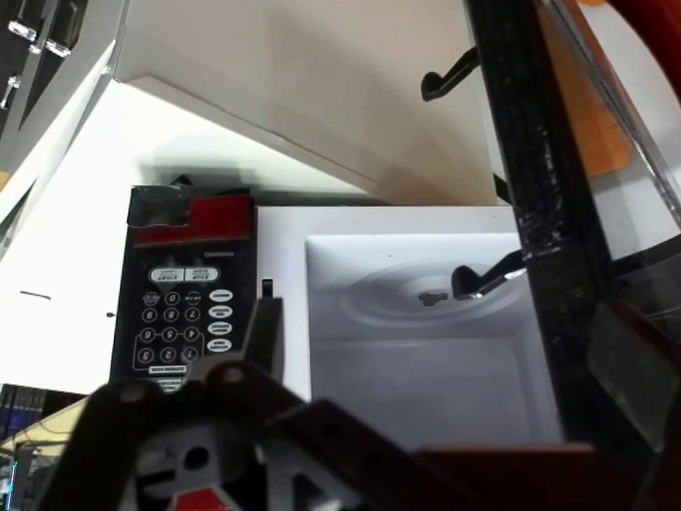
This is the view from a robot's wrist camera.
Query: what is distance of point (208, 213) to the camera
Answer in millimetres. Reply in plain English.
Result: Looks like 450 millimeters.
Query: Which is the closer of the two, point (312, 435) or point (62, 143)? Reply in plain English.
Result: Should be point (312, 435).
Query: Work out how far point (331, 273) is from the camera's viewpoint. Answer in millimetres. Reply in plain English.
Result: 544 millimeters from the camera.
